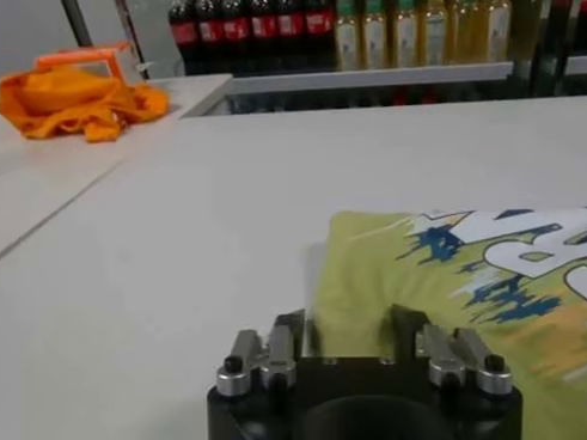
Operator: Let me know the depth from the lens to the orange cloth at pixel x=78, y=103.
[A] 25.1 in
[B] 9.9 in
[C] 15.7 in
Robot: A
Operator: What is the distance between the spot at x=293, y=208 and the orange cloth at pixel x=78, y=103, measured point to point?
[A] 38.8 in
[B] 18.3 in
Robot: B
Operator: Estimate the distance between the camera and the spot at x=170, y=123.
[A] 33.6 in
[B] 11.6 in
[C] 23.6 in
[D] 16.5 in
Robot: C
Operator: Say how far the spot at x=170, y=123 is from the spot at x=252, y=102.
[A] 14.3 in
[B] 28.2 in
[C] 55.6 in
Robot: B
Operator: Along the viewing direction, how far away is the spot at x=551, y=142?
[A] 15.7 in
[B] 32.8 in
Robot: A
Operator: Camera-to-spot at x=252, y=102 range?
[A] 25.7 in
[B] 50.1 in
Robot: B
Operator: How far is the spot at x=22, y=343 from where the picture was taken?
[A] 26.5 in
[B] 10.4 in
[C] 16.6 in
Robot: B
